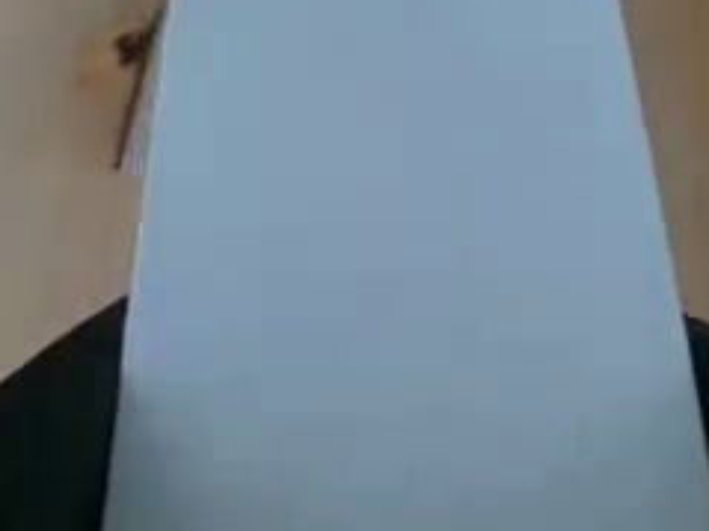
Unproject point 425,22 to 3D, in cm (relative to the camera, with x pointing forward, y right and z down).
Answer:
(9.6, 0.7, -2.5)

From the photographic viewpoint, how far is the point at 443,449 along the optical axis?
0.251 feet

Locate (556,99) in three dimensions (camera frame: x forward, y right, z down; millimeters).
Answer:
(92, 19, -16)

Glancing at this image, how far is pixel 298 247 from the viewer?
0.085 metres

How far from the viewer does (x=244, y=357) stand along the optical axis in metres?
0.080

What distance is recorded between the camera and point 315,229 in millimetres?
86

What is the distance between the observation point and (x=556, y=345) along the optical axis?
81 millimetres

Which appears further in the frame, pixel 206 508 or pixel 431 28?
pixel 431 28

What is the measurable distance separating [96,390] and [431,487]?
0.093 ft

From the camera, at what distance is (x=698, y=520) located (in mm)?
75

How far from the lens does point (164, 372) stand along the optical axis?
0.262ft

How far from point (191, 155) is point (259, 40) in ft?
0.049

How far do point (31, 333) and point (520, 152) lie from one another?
0.078m

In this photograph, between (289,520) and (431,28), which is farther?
(431,28)

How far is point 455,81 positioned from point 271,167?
2.0cm

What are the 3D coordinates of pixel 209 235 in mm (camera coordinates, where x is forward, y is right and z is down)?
(86, -13, -3)

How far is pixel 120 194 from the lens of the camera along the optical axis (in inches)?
5.65

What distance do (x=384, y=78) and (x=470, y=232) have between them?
0.019m

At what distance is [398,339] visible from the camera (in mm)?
81
